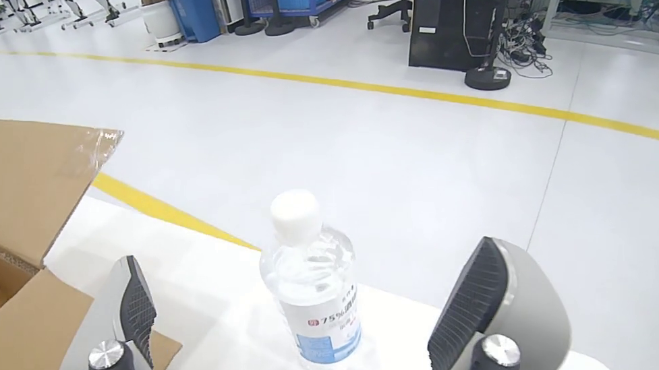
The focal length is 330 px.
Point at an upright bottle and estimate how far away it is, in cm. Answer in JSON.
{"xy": [313, 292], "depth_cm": 21.5}
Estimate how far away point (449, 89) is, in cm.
203.4
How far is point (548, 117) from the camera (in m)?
1.687
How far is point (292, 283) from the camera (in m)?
0.213
